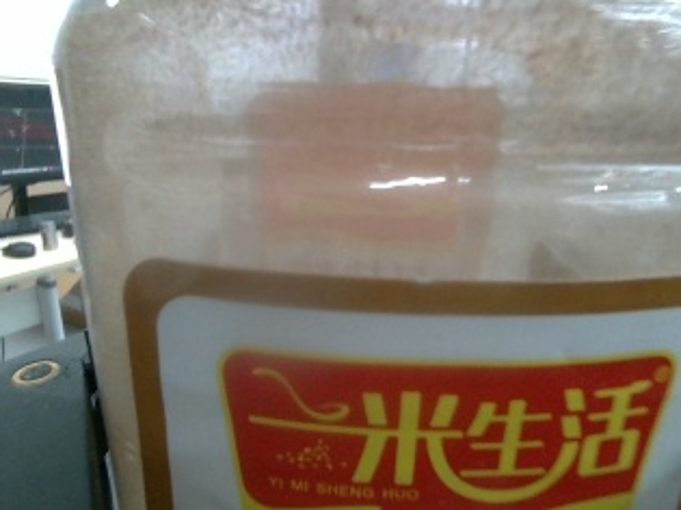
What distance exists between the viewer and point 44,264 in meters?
1.162

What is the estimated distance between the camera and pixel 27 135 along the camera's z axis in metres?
1.416

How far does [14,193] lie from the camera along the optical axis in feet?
5.035

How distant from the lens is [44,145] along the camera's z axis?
1.460 m

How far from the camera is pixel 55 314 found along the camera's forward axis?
5.104 feet

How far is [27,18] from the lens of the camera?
4.623 feet

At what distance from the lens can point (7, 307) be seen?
4.794ft

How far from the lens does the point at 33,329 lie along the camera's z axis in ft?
5.177
